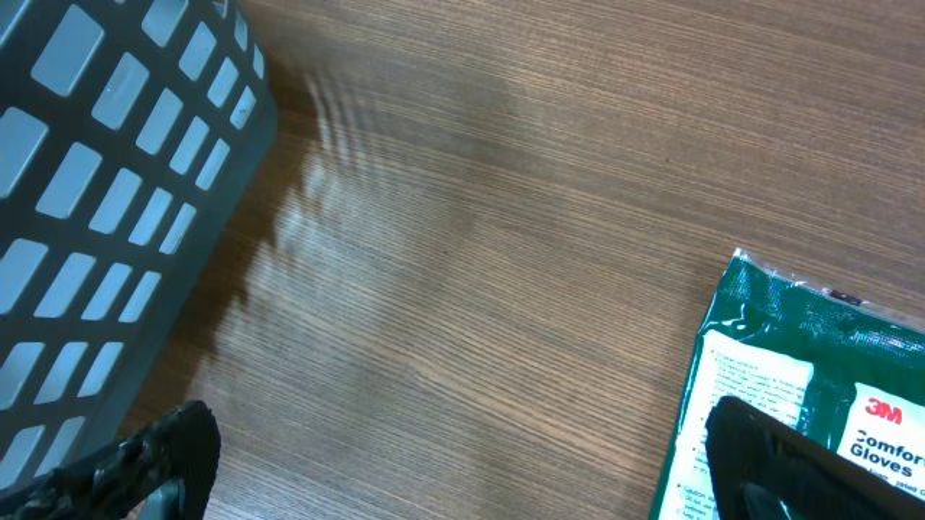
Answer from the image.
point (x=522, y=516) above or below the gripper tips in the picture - below
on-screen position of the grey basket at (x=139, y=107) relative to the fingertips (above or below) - above
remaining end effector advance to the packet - 12.0cm
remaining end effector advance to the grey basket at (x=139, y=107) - 11.8cm
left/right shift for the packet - right by 17.3cm
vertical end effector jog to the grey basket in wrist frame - up by 4.6cm
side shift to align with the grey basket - left by 12.6cm
